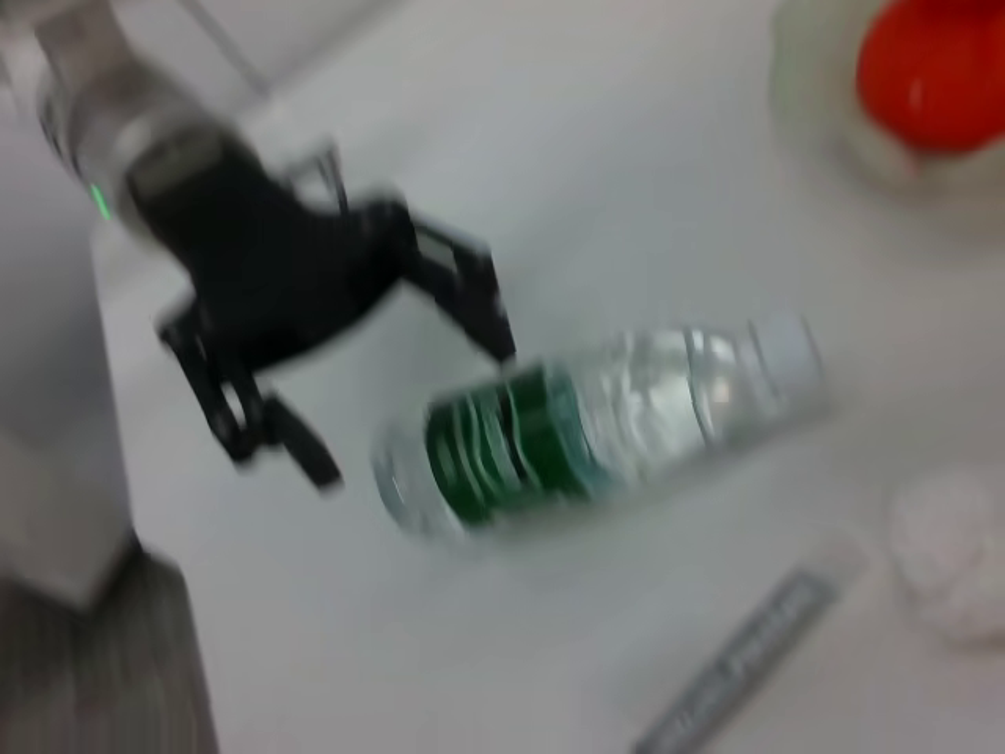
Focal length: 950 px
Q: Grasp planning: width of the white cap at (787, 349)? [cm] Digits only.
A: 2.0
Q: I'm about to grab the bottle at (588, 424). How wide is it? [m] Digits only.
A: 0.055
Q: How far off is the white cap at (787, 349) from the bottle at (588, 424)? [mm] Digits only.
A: 77
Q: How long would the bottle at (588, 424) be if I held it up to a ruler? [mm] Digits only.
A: 178
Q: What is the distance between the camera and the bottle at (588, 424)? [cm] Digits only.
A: 35.6
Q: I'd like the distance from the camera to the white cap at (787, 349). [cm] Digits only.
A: 34.5
